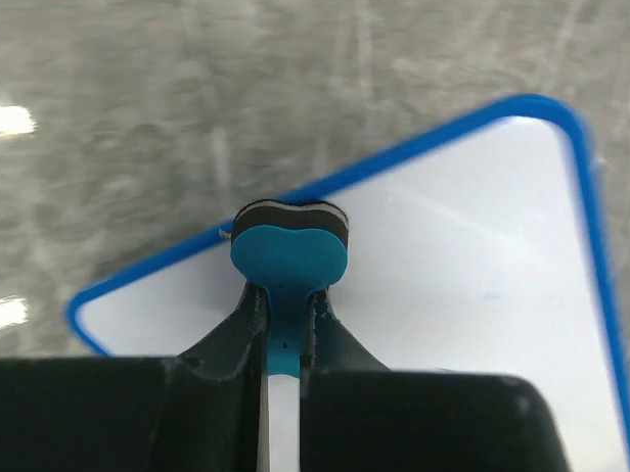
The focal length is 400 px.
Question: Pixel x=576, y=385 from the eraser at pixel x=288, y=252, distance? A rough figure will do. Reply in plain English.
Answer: Close to 0.15 metres.

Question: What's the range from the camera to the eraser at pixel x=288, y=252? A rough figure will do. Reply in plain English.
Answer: It's about 0.12 metres away.

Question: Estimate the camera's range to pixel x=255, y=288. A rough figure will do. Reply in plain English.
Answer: Pixel x=255, y=288 sits about 0.12 metres away.

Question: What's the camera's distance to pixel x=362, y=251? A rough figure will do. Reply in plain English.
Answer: Approximately 0.15 metres.

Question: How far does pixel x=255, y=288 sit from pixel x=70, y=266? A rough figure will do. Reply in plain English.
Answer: I'd say 0.12 metres.

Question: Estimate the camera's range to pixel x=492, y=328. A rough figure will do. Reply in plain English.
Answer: About 0.17 metres from the camera.

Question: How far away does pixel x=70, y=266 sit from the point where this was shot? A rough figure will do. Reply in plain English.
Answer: Maybe 0.19 metres.

